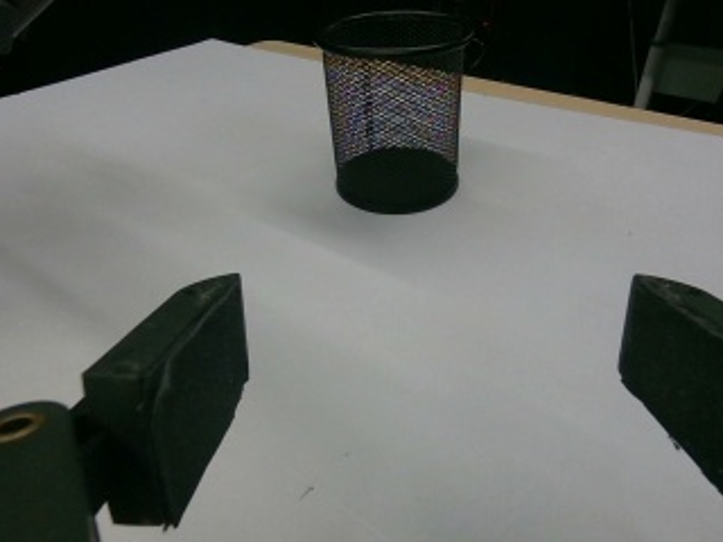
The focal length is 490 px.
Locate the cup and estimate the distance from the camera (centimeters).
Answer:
(398, 111), 26.6 centimeters

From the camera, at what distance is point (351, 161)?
298 millimetres

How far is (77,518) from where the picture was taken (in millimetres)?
46

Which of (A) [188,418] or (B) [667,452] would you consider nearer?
(A) [188,418]

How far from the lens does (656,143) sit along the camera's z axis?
14.16 inches

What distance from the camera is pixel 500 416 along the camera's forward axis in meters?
0.193

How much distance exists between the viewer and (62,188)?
0.358 metres

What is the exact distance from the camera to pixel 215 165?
1.224 ft

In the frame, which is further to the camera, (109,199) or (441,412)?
(109,199)

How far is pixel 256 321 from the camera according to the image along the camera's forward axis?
24.4 cm

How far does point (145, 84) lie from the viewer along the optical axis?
1.705ft

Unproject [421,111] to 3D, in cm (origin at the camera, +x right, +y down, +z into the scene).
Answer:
(3.3, -8.8, 26.8)

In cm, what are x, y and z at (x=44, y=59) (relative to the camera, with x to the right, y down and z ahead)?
(-72.6, -48.5, 116.4)

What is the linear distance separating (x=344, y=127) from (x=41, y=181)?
0.775 feet

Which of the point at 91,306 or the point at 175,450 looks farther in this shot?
the point at 91,306

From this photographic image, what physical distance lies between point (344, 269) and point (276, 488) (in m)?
0.123

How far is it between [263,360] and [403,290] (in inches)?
3.10

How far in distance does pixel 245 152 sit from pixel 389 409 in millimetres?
261
